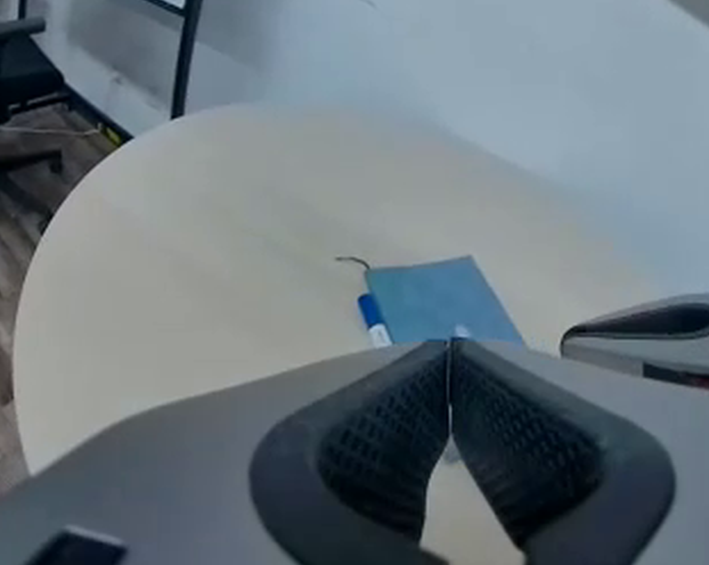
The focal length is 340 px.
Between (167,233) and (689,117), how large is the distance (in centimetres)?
116.0

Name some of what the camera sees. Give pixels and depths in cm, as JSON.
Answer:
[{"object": "notebook", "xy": [445, 299], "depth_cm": 40.9}]

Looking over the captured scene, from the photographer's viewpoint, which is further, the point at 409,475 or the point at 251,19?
the point at 251,19

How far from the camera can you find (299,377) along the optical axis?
0.097 m

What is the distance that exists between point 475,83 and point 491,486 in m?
0.947

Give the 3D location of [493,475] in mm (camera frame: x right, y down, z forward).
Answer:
(38, 60, 98)

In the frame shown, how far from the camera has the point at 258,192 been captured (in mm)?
476

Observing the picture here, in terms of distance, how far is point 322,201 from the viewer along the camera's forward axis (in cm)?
50.0

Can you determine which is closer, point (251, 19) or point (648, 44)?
point (648, 44)

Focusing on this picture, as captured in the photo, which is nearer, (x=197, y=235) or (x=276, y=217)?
(x=197, y=235)

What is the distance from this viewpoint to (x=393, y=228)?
0.497 metres

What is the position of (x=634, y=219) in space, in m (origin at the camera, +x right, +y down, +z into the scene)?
(0.821, -0.139, 0.796)

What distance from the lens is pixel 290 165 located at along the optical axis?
1.786ft

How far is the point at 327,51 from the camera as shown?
913mm

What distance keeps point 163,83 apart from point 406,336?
5.040ft

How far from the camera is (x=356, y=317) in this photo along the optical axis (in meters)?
0.377

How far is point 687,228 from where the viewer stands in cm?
73.7

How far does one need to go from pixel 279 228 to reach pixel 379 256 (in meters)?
0.130
